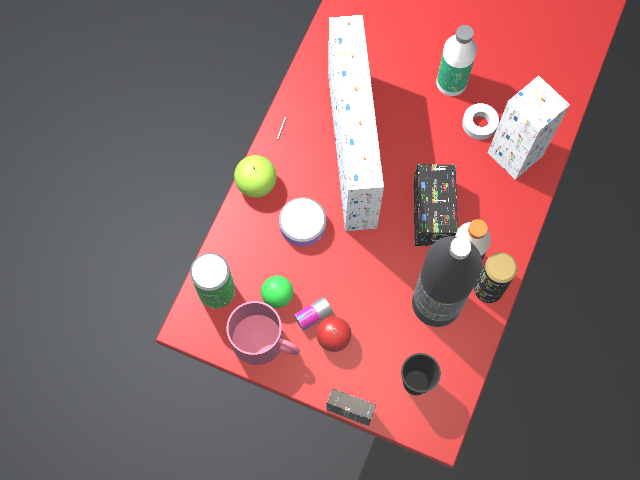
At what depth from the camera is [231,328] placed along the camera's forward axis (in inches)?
65.06

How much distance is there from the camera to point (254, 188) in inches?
67.71

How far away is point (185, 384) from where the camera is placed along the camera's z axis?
2546 millimetres

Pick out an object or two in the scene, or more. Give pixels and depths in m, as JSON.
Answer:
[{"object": "battery", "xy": [313, 313], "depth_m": 1.669}, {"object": "bottle", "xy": [457, 62], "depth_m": 1.724}]

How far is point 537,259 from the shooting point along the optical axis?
8.726 ft

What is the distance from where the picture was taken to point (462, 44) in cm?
169.6

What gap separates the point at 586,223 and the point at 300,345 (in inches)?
51.04

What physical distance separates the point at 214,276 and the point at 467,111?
1.916 feet

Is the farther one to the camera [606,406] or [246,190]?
[606,406]

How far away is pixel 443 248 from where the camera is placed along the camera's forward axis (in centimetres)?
145.5

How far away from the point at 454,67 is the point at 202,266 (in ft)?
1.908

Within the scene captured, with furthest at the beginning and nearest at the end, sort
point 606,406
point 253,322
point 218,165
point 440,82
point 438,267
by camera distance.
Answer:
point 218,165 > point 606,406 > point 440,82 > point 253,322 > point 438,267

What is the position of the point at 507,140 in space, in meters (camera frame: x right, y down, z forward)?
(0.331, -0.176, 1.703)

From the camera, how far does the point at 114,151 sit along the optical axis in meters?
2.767

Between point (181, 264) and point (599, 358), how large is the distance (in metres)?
1.157

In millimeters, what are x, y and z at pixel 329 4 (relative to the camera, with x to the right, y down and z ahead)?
(19, -466, 1909)

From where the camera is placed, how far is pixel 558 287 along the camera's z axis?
2.633 metres

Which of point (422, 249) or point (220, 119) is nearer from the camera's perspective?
point (422, 249)
